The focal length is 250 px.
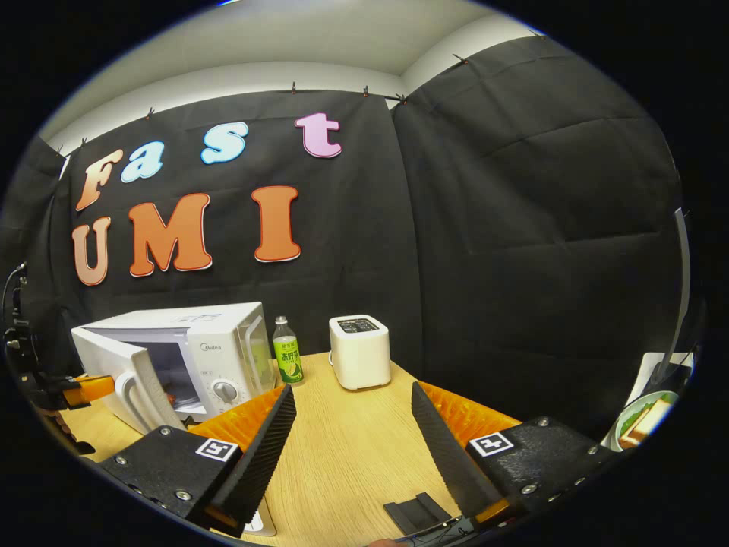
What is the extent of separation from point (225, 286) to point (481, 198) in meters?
0.975

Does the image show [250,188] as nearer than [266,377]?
No

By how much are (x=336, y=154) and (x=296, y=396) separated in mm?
1013

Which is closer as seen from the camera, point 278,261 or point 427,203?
point 278,261

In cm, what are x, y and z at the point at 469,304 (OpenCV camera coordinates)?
(39.1, 12.6, 83.6)

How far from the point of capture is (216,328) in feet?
0.993

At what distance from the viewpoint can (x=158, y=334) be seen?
286 mm

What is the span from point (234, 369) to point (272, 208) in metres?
0.698

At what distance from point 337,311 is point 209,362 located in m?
0.639

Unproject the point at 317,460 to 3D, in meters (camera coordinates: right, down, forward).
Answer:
(-0.067, 0.330, 0.267)

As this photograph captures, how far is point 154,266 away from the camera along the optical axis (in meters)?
0.646

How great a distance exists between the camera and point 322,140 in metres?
0.899

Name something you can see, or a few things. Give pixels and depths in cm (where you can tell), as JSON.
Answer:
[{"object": "green-labelled bottle", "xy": [287, 352], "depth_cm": 55.1}, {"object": "wooden table", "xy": [346, 456], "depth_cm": 27.9}, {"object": "white toaster", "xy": [360, 352], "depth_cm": 51.3}, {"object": "door", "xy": [115, 373]}, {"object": "white microwave", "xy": [225, 349], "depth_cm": 29.8}, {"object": "sandwich", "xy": [645, 415]}]

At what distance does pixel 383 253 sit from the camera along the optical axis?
0.986 m

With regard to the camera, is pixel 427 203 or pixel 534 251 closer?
pixel 534 251

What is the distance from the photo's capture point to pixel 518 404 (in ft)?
1.919

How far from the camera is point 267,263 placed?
821mm

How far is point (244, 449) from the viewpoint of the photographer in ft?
0.219
